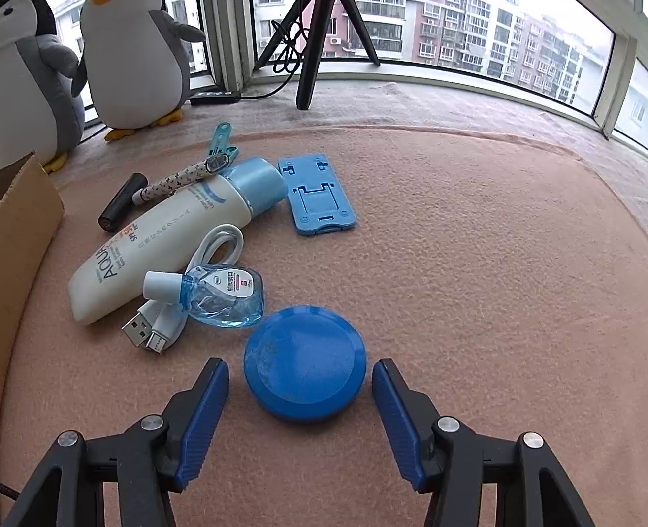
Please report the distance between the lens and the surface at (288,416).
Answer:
4.0in
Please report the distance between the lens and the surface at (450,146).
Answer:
10.4in
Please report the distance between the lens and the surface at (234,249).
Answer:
6.2in
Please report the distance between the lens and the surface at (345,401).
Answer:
4.2in
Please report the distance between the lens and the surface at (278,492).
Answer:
3.6in
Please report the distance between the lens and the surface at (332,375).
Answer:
4.4in
